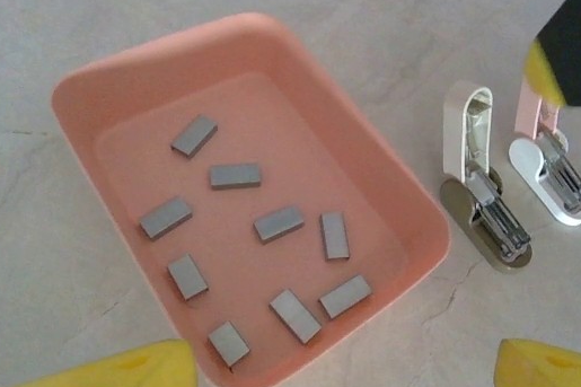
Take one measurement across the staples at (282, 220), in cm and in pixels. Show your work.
Real span ≈ 2.5 cm
Edge pixels: (258, 232), (300, 213)
Span in pixels = √((300 − 258)² + (232 − 213)²) = 46 px
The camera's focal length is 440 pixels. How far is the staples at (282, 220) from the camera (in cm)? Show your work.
Distance from the camera = focal length × real span / span in pixels = 440 × 2.5 / 46 = 23.9 cm
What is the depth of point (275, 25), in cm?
25.8
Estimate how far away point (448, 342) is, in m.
0.234
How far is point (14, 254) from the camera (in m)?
0.214
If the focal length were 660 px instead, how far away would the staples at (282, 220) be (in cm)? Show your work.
Distance from the camera = focal length × real span / span in pixels = 660 × 2.5 / 46 = 35.9 cm
